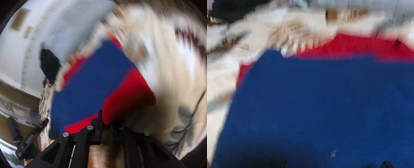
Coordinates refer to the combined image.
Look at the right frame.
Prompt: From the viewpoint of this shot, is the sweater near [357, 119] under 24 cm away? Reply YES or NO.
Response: YES

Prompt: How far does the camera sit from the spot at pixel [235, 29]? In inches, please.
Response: 15.7 in

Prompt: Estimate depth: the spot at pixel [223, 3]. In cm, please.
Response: 44.9 cm

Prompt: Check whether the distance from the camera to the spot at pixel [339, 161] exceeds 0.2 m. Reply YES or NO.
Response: NO

